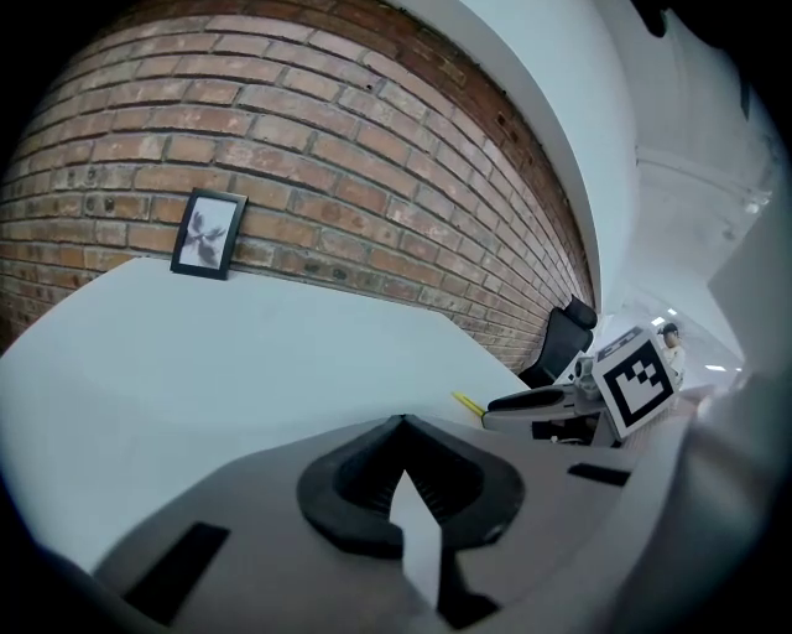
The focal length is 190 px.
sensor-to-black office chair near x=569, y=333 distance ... 41 in
